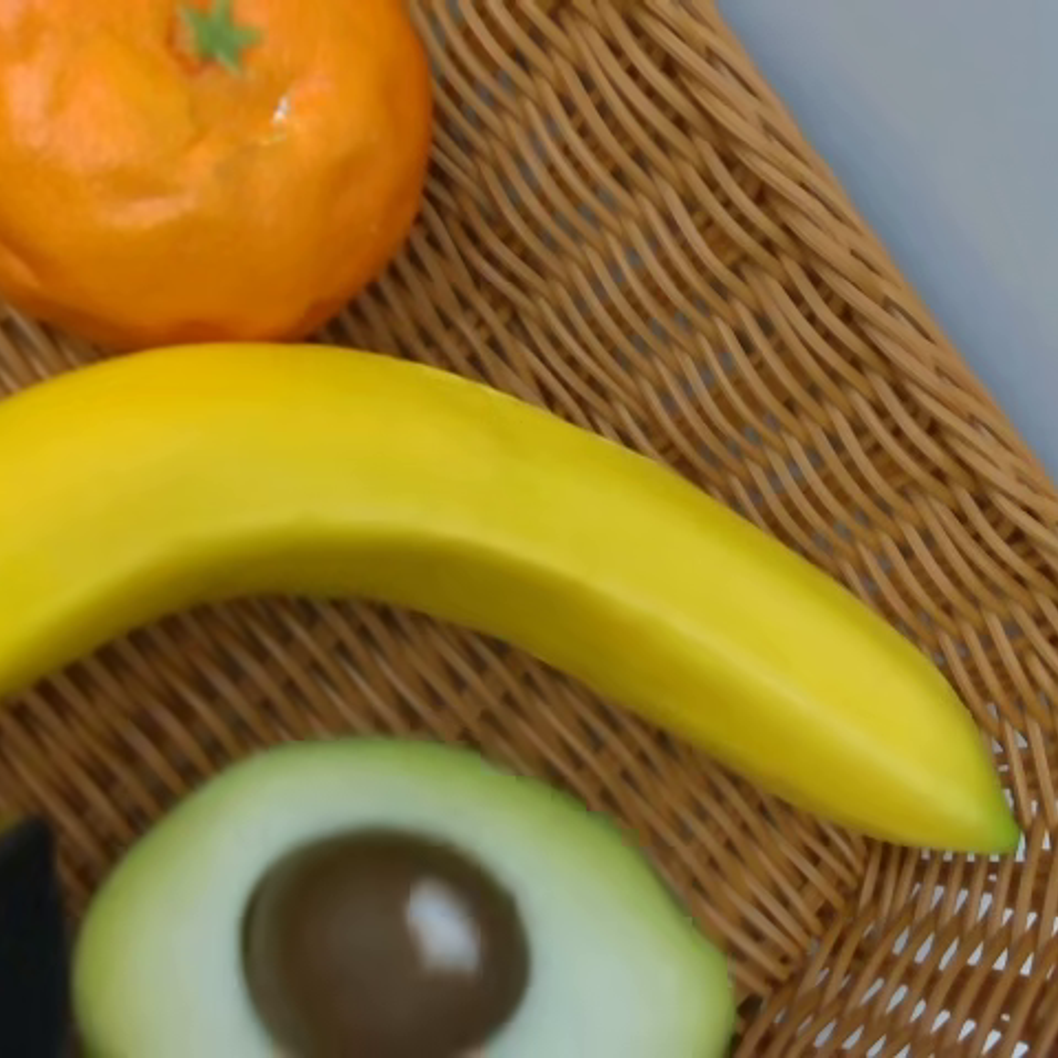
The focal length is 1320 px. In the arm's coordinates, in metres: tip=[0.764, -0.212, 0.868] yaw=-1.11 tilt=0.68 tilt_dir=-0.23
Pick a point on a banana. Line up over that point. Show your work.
Banana: pixel (397, 530)
Going straight down, the gripper lands at: (361, 822)
Gap right in the picture ≈ 0.004 m
Gap up in the picture ≈ 0.039 m
Picture right, in the arm's axes = (cos(yaw), sin(yaw)) = (cos(-1.11), sin(-1.11)) = (0.445, -0.896)
Picture up, in the arm's axes = (-sin(yaw), cos(yaw)) = (0.896, 0.445)
Move = gap right * picture right + gap up * picture up = 0.004 * (0.445, -0.896) + 0.039 * (0.896, 0.445) = (0.037, 0.014) m
New position = tip + move = (0.764, -0.212) + (0.037, 0.014) = (0.801, -0.198) m
Distance to move = sqrt(0.037^2 + 0.014^2) = 0.040 m
Lined up before moving (within 0.02 m)? 0.040 >= 0.02, so no
